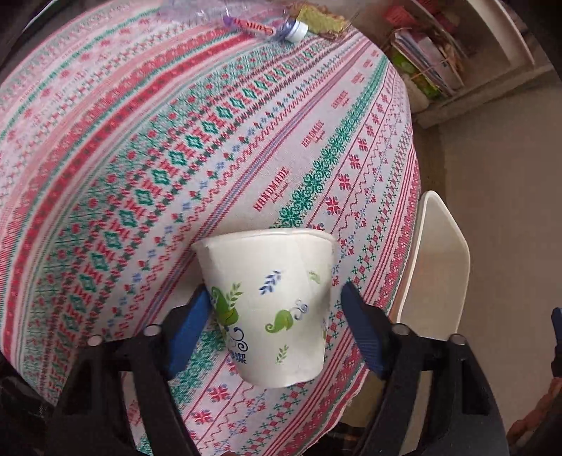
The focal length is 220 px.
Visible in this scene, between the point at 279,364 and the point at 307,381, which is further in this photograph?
the point at 307,381

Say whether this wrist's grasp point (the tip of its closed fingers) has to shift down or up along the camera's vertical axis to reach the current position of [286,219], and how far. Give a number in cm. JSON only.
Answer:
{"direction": "up", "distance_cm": 4.5}

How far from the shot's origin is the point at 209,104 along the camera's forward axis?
0.507ft

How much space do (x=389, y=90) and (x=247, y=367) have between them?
0.387m

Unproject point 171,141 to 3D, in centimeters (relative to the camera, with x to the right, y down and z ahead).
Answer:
(-8.0, -6.9, 13.9)

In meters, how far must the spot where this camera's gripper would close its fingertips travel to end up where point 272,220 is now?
0.053

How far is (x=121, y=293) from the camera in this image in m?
0.113

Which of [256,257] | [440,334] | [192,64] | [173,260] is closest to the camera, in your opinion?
[256,257]

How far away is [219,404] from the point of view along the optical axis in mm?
122

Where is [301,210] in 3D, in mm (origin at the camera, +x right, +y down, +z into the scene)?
(19, -17, 171)

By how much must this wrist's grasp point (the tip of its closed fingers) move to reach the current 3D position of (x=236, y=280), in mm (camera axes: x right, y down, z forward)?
(-17, -14, -39)

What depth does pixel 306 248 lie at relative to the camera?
0.098 metres

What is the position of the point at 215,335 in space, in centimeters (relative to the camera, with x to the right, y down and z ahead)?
(-4.2, 7.1, 13.3)

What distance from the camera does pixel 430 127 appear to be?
770mm

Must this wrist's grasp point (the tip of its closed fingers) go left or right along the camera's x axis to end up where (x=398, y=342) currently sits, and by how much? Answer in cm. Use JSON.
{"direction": "right", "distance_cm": 4.7}

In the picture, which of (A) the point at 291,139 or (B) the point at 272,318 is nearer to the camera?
(B) the point at 272,318

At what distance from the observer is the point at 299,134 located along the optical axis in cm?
18.1

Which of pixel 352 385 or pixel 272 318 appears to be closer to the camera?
pixel 272 318

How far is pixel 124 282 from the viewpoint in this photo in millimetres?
115

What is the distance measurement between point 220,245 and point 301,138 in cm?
13.7

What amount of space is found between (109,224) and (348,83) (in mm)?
299

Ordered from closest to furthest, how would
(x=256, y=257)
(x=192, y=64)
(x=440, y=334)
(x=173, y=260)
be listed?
(x=256, y=257) < (x=173, y=260) < (x=192, y=64) < (x=440, y=334)

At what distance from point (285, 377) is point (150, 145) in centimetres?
17.7

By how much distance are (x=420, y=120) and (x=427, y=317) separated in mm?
829

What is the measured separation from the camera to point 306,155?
180mm

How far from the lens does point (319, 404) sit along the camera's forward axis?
153mm

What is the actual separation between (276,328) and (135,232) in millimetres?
109
